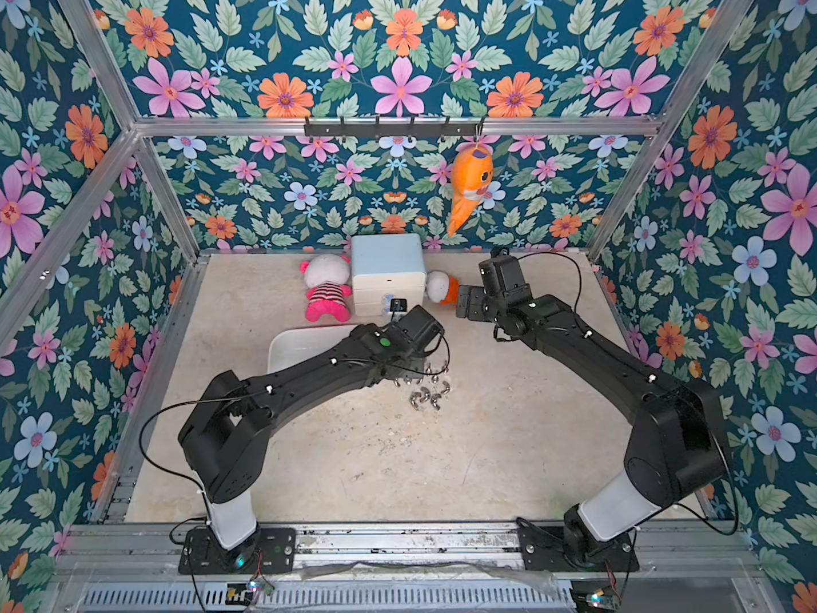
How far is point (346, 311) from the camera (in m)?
1.046
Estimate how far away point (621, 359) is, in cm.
52.5
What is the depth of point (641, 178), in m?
1.044
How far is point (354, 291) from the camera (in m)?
0.999
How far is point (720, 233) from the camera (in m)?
0.820
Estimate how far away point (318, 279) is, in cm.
108.4
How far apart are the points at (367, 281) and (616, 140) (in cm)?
68.0
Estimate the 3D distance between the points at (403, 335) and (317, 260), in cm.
52.7
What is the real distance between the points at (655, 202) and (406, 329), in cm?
77.3
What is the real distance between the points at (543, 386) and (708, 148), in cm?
59.7
